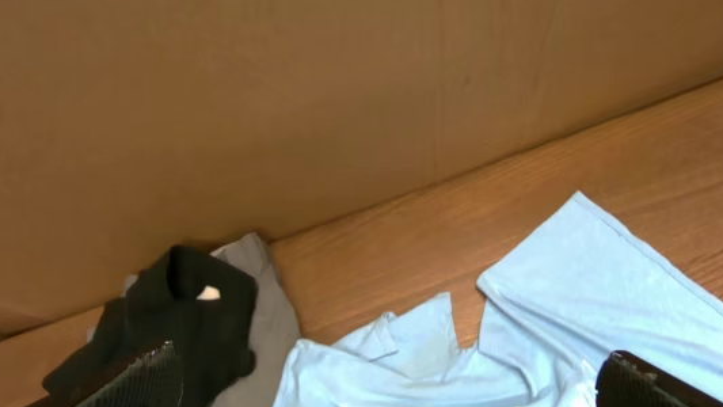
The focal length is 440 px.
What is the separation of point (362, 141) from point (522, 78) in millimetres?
223

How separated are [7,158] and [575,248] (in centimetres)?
67.1

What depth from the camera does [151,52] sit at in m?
0.395

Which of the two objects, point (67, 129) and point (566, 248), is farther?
point (566, 248)

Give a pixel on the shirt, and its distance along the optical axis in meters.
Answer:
(569, 319), 0.547 meters

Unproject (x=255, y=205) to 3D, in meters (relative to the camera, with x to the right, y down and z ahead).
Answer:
(-0.146, 0.003, 0.626)

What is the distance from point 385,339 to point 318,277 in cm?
14.5

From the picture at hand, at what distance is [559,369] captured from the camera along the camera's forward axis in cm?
51.8

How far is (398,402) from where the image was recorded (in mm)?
542

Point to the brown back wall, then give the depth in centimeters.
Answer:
[296,87], 47.1 centimeters

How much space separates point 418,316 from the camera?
0.596m

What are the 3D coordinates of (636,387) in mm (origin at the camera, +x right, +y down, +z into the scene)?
(51, 34, 77)

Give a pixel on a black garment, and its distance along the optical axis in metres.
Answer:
[174, 319], 0.531 metres

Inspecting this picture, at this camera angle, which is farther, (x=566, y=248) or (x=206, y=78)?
(x=566, y=248)

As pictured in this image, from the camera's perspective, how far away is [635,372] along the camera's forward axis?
78mm

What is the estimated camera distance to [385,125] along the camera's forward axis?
0.560 metres

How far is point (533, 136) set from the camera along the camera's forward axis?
68.3cm

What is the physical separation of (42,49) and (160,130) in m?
0.121

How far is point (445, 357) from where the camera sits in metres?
0.559

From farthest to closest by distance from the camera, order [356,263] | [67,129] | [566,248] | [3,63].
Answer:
[356,263], [566,248], [67,129], [3,63]
